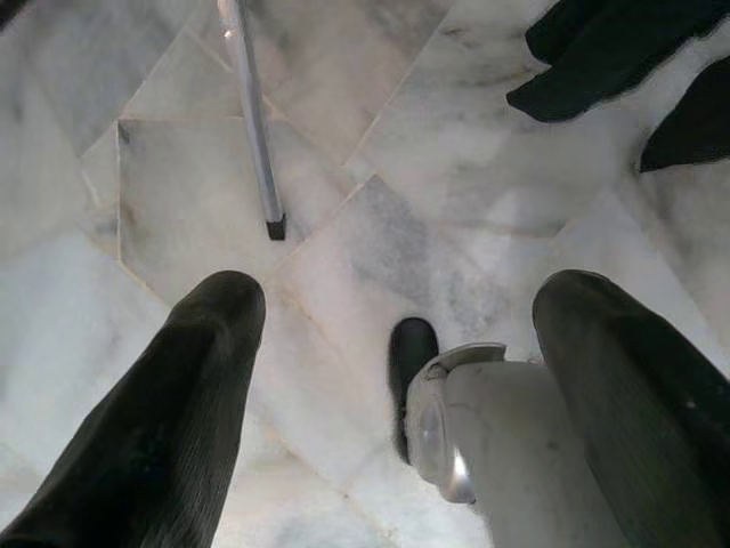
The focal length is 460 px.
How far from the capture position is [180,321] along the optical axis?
2.96 inches

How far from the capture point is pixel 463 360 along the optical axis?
1.045ft

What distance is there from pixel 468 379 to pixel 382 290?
39.0cm

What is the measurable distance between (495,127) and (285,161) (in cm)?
30.1

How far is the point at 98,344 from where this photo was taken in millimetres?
632

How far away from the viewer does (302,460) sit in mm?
624

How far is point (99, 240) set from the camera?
2.115 feet

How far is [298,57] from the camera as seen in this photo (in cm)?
66.0

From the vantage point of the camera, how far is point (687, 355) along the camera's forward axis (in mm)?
68

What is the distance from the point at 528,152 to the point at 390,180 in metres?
0.20

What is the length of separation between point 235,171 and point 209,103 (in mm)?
108

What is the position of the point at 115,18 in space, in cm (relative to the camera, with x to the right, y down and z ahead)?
(-36.1, -37.2, 66.7)

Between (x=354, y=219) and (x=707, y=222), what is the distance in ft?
1.63

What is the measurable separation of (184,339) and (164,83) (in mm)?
704

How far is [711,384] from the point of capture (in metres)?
0.06

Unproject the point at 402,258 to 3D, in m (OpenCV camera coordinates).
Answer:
(0.052, -0.022, 0.638)

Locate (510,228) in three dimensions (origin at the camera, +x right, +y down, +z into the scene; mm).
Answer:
(204, -64, 641)

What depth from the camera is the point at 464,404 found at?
0.23 m
